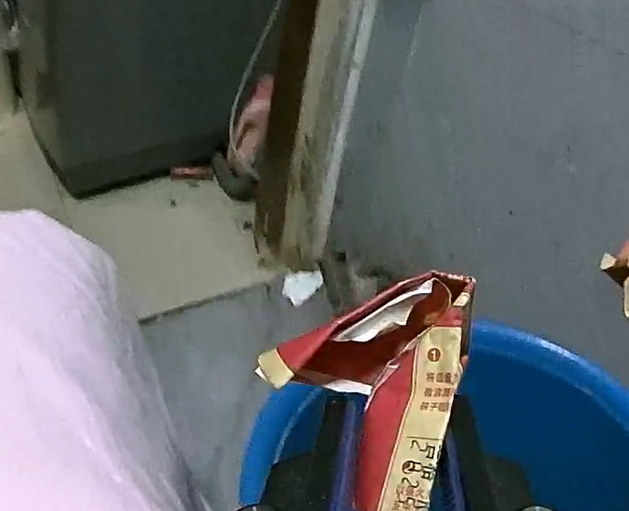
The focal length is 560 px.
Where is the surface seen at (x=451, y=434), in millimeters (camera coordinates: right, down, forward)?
(25, 34, 100)

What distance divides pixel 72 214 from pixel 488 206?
0.80 meters

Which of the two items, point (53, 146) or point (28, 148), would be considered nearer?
point (53, 146)

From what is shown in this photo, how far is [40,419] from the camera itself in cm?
16.8

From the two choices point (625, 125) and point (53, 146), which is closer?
point (625, 125)

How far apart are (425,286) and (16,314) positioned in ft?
0.56

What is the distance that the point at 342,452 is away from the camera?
0.318 feet

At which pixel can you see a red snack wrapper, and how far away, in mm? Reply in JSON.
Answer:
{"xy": [401, 385], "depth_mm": 107}

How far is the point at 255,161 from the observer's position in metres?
1.13

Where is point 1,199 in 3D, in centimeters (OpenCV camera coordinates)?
(-68.0, -12.3, 107.3)

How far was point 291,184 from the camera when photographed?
3.063 ft

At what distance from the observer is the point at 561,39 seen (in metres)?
0.59

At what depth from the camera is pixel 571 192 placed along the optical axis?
0.63m

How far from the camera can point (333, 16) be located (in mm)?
748

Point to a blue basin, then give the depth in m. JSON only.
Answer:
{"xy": [578, 432], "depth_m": 0.345}

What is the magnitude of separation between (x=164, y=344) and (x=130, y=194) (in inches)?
16.48

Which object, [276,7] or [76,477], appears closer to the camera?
[76,477]

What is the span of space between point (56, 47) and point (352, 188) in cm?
59.1

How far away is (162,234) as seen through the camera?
1055 mm
